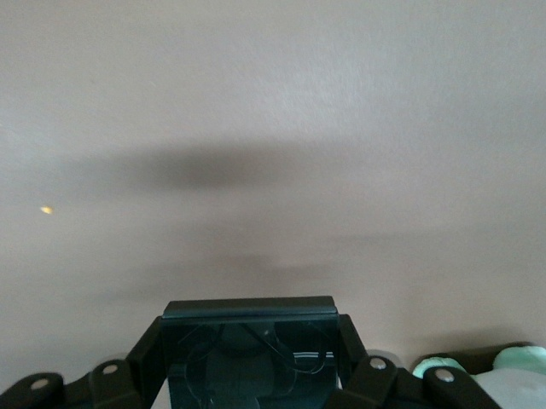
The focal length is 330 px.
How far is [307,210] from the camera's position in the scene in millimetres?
227

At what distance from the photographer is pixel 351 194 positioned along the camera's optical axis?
0.738 feet

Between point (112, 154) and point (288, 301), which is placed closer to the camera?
point (288, 301)

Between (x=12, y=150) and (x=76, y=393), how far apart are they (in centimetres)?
18.7

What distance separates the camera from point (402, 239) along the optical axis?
23.2 centimetres

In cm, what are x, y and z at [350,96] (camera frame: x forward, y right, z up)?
(21.0, 4.8, 7.0)

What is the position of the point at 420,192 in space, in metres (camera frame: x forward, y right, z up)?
(0.224, 0.099, 0.009)

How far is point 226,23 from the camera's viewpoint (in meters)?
0.20

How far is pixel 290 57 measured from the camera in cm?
20.5

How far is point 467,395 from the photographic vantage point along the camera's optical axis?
9.1cm

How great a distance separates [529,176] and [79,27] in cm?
30.7

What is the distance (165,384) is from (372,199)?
209 millimetres

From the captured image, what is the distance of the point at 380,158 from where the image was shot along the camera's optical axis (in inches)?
8.63

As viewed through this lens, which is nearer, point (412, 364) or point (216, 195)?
point (216, 195)

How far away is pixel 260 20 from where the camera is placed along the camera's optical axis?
20.0 cm

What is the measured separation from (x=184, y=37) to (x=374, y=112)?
128mm

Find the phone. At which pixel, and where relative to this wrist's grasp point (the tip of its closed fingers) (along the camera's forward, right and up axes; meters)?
[249, 342], offset (-0.032, 0.001, 0.005)
